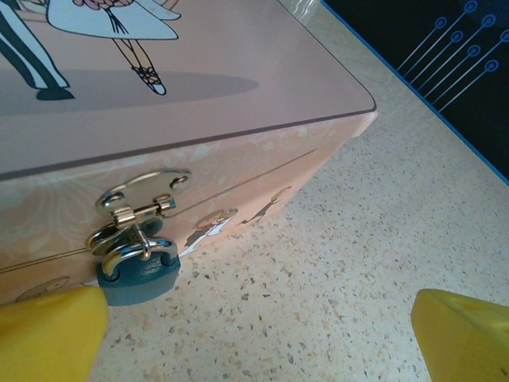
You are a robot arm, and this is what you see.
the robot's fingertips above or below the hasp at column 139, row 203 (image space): below
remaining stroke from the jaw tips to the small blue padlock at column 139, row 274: 0.6 cm
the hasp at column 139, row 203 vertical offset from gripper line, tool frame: 3.6 cm up
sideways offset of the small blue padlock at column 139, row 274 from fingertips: 3.7 cm to the left
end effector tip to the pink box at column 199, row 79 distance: 6.7 cm
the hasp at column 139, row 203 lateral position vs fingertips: 2.9 cm to the left
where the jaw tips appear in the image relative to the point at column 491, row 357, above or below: above
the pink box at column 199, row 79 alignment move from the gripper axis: 1.7 cm to the left; 6.1 cm up
